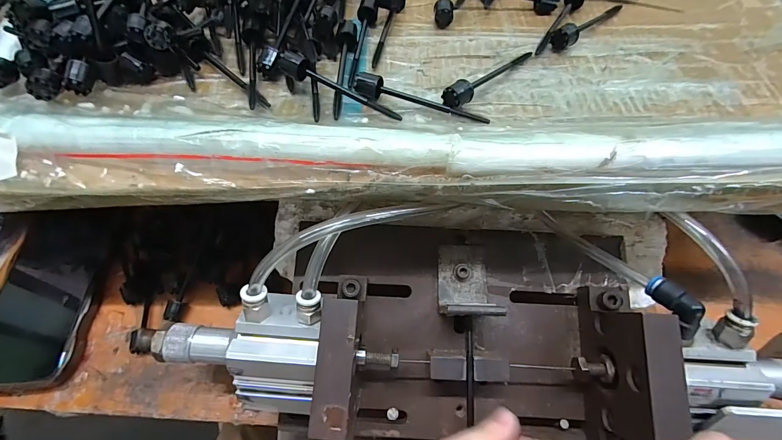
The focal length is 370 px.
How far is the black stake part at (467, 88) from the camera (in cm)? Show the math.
Edge pixels: (447, 106), (530, 51)
Actual span ≈ 6.6 cm
Span in pixels = √((530 − 447)² + (106 − 51)²) = 100 px
Distance = focal length × actual span / span in pixels = 370 × 6.6 / 100 = 24.4 cm
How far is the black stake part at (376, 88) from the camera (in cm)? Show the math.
Edge pixels: (358, 72), (488, 124)
Actual span ≈ 8.8 cm
Span in pixels = √((488 − 358)² + (124 − 72)²) = 140 px
Distance = focal length × actual span / span in pixels = 370 × 8.8 / 140 = 23.3 cm
